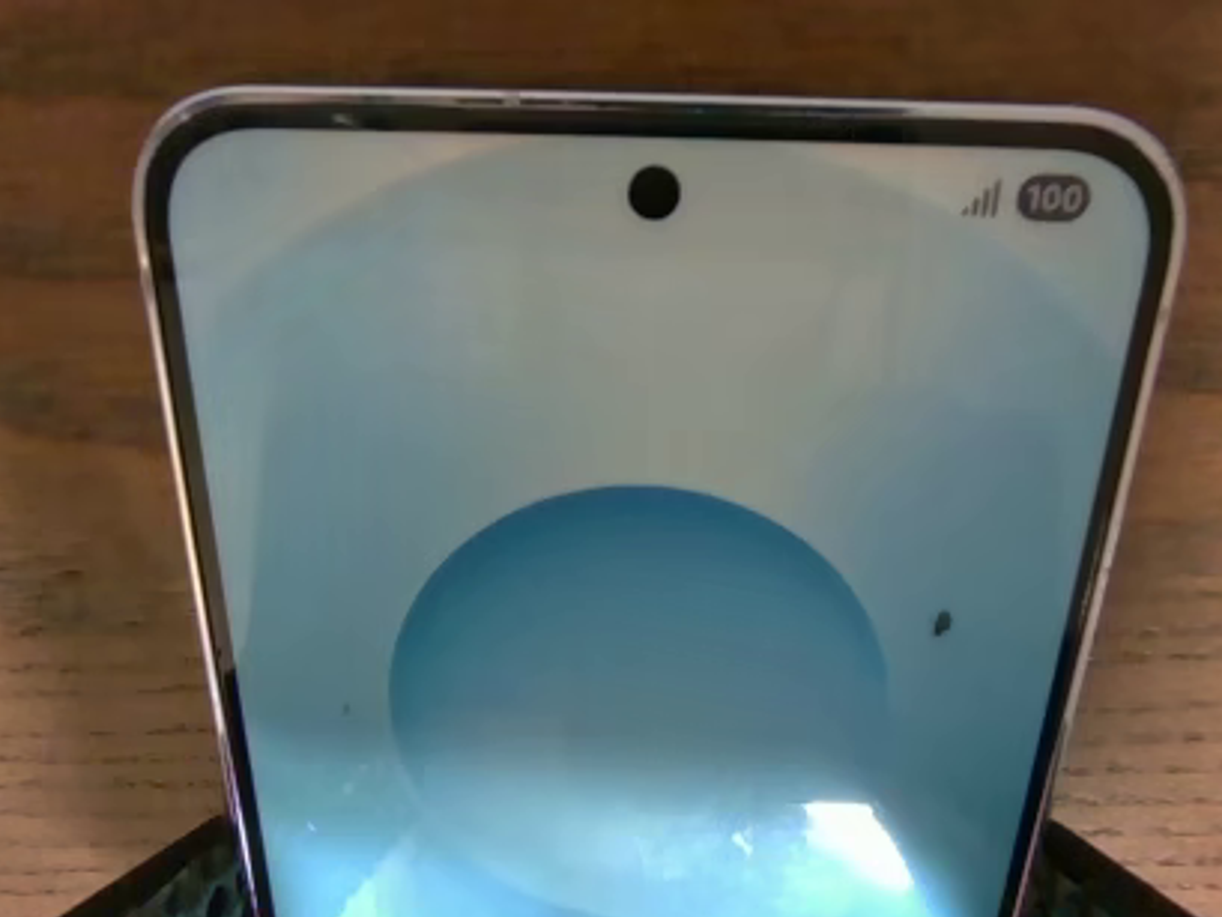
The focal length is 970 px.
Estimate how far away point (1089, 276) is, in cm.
6.7
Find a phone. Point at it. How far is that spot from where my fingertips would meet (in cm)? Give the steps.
Where the fingertips would meet: pixel (614, 882), depth: about 9.5 cm
Phone: pixel (658, 374), depth: about 6.8 cm
Ahead = object depth - fingertip depth = 6.8 - 9.5 = -2.7 cm
Right of the fingertips: about 0.3 cm
Down from the fingertips: about -4.5 cm
Distance = sqrt(ahead^2 + right^2 + down^2) = sqrt((-2.7)^2 + 0.3^2 + (-4.5)^2) = 5.3 cm
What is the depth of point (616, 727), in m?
0.079
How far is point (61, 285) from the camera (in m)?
0.074
